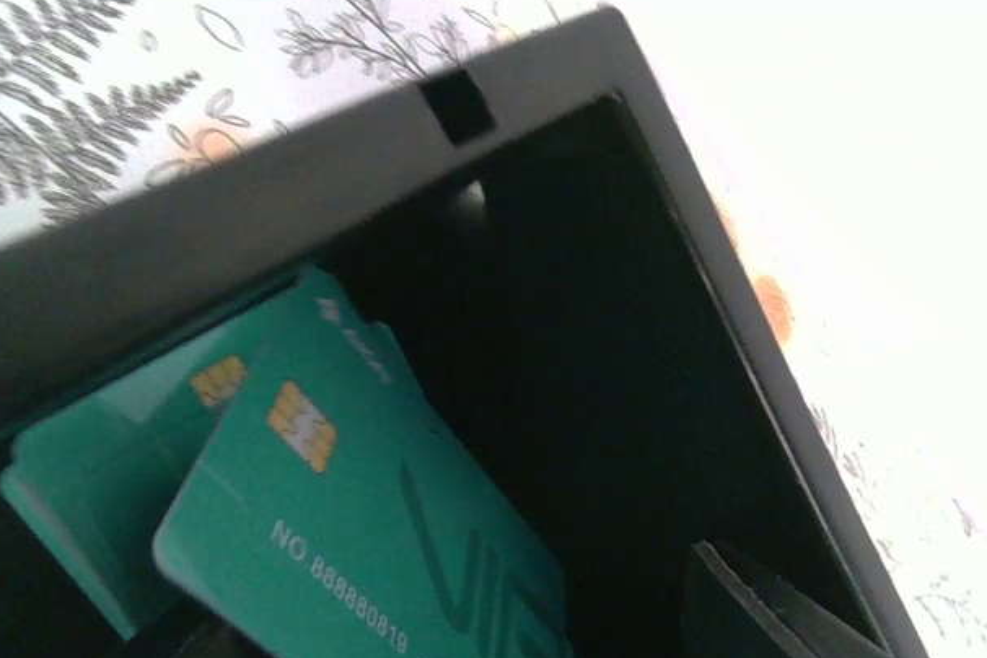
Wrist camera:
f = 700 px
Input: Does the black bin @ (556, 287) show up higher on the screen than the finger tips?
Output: yes
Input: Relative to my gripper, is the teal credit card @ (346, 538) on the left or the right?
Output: left
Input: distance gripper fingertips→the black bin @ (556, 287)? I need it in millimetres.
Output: 44 mm
